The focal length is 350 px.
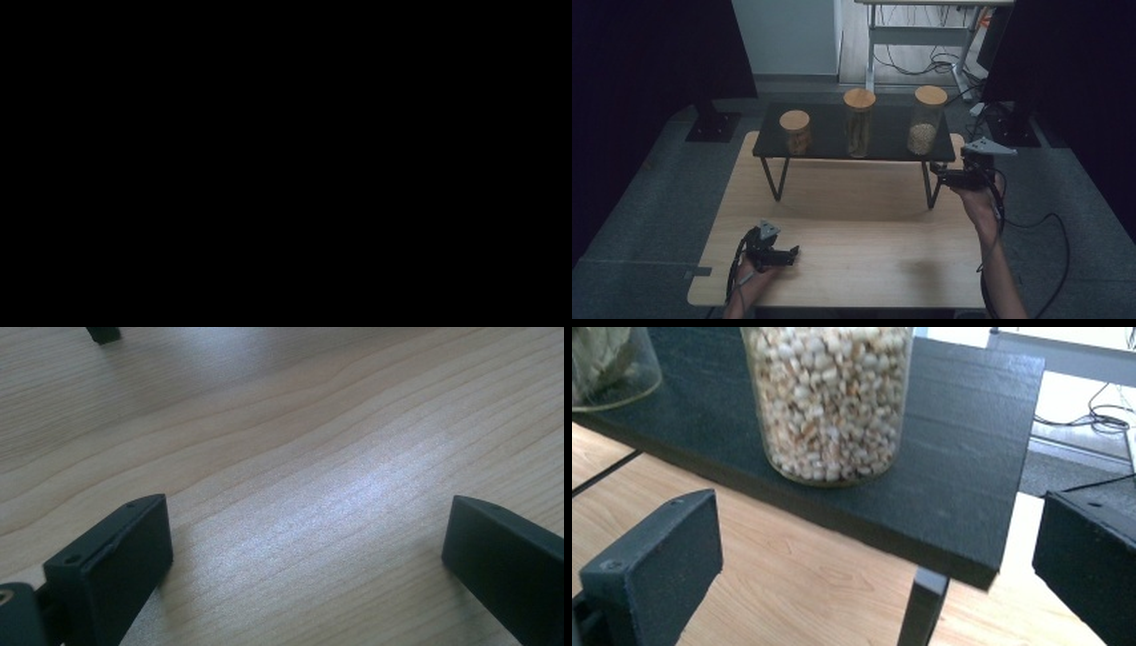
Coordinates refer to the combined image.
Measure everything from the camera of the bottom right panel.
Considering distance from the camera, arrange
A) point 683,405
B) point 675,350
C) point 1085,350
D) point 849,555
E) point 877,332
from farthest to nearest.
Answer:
point 1085,350, point 849,555, point 675,350, point 683,405, point 877,332

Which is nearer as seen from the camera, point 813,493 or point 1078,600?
point 1078,600

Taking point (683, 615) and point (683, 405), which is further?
point (683, 405)

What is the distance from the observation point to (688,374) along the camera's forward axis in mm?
225

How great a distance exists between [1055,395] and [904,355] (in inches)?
86.46

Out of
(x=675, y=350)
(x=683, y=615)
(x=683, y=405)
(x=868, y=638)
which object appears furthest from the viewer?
(x=868, y=638)

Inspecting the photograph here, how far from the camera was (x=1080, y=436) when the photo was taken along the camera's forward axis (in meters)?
1.66

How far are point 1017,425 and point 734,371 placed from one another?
0.580 ft

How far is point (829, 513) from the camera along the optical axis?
0.14 meters

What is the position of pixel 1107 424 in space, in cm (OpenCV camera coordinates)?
(126.1, -31.1, 174.7)

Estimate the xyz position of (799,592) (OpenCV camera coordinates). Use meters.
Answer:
(-0.054, 0.106, 0.349)

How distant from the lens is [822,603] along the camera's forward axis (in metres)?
0.34

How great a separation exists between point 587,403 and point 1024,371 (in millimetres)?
268

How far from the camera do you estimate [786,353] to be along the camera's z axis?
0.12 metres

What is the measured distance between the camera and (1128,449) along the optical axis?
156.8cm

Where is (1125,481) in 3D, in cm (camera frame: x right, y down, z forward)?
(109.4, -1.9, 142.1)

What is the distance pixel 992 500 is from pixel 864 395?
67mm

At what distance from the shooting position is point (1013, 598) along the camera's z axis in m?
0.35

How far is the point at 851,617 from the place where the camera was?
331 mm

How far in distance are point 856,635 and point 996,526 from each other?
229mm

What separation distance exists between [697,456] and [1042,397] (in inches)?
84.86

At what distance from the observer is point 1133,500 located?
133.9cm

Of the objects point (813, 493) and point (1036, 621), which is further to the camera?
point (1036, 621)
